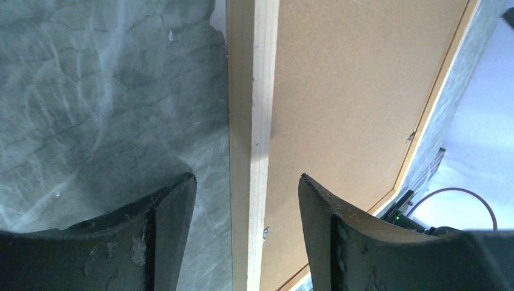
Q: How far must I push the gripper forward so the fingertips line up with the brown backing board seen at column 361, row 50?
(1) 4.5 cm (2) 9.8 cm
A: 2
Q: Estimate the left/right move needed to align the gripper with the brown backing board seen at column 361, row 50.
(1) left by 8.3 cm (2) right by 8.3 cm
A: 2
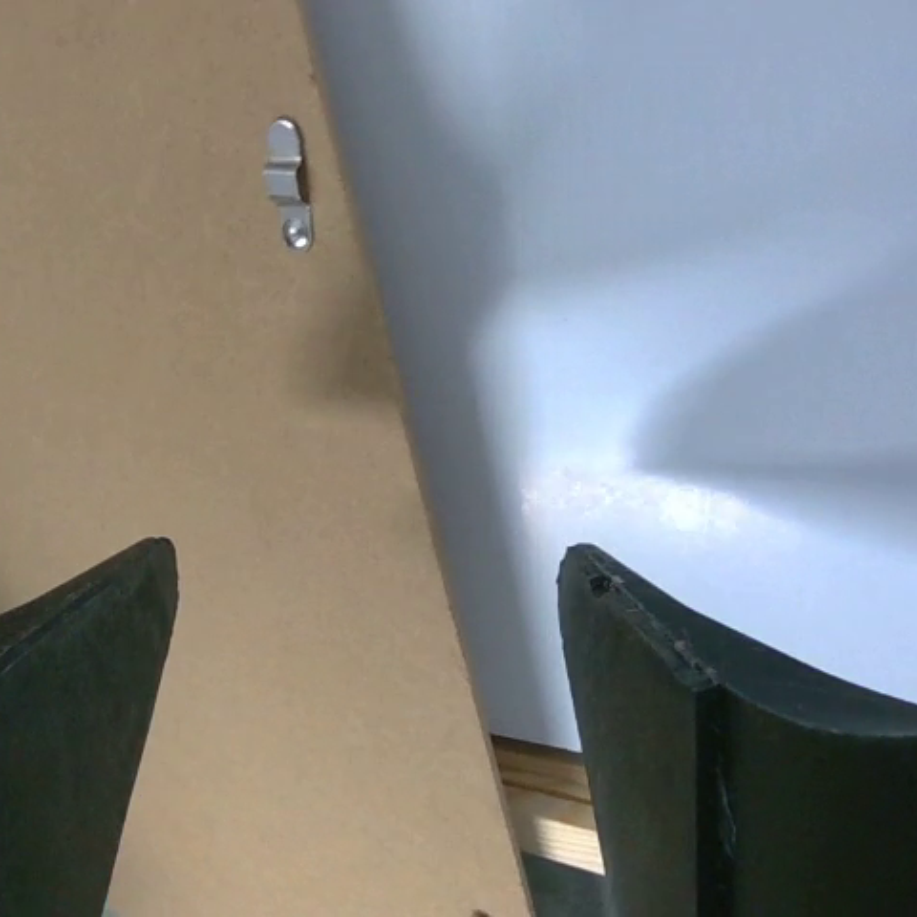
Q: How far must I push the gripper forward so the fingertips line up with the brown backing board seen at column 106, row 371?
(1) 7.5 cm (2) 10.9 cm
A: 1
Q: Estimate the left/right move needed to align the gripper with the brown backing board seen at column 106, row 371.
(1) right by 7.2 cm (2) left by 7.2 cm
A: 2
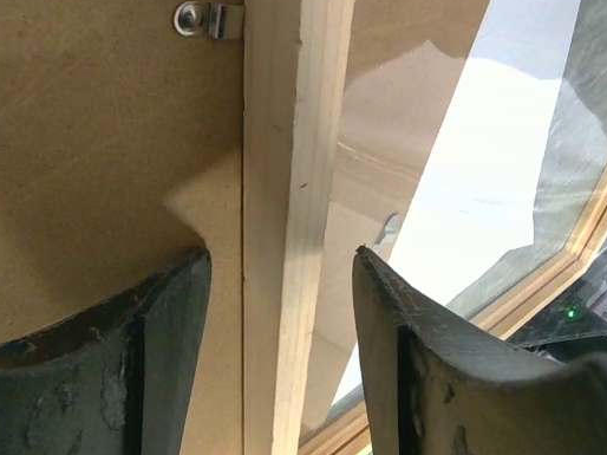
Q: How far must I push the gripper forward so the fingertips line up with the small metal clip seen at column 213, row 19?
(1) 2.1 cm (2) 1.0 cm (3) 0.2 cm (4) 0.5 cm
A: 1
Q: Estimate the left/right move needed to align the gripper with the small metal clip seen at column 213, row 19.
A: Left by 1.3 cm.
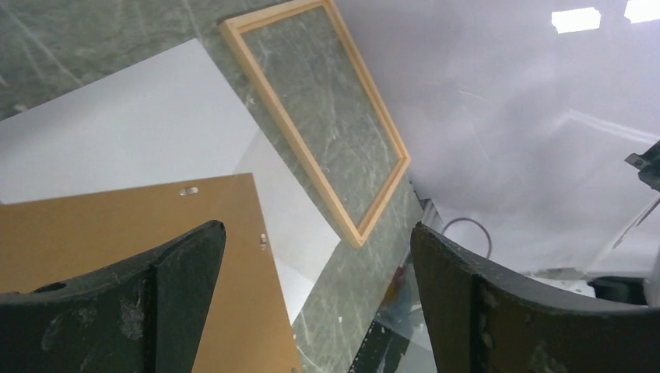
Q: How far must I push the gripper forward so the fingertips line up with the brown backing board seen at column 69, row 235?
(1) 3.1 cm (2) 1.9 cm (3) 5.0 cm (4) 8.1 cm
A: 4
Q: Estimate the left/right move needed to align the gripper with the brown backing board seen at column 69, row 235.
(1) right by 24.0 cm (2) left by 24.0 cm
A: 2
